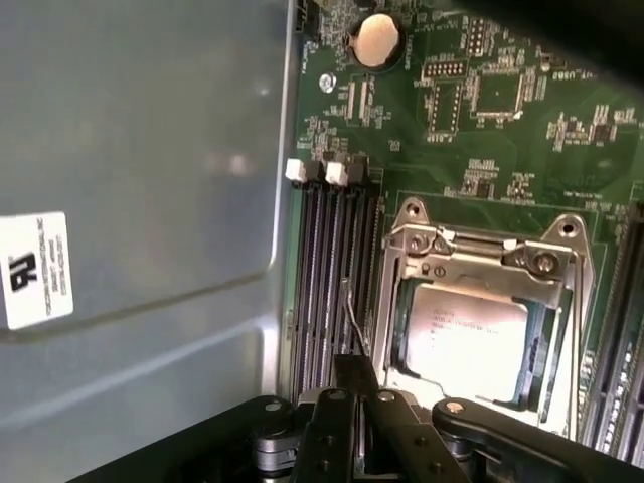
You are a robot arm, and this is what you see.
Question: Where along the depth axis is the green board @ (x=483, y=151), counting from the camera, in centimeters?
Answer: The camera is separated from the green board @ (x=483, y=151) by 15 centimeters.

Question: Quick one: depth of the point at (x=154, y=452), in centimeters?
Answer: The range from the camera to the point at (x=154, y=452) is 9 centimeters.

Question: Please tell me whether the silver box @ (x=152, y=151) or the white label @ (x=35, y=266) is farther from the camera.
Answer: Comparing the white label @ (x=35, y=266) and the silver box @ (x=152, y=151), the more distant object is the silver box.

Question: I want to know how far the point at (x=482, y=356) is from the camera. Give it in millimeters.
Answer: Along the camera's viewing axis, the point at (x=482, y=356) is 149 millimeters out.

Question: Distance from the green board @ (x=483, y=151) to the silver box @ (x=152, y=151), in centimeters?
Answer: The distance from the silver box @ (x=152, y=151) to the green board @ (x=483, y=151) is 12 centimeters.

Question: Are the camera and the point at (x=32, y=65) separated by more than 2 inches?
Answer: Yes

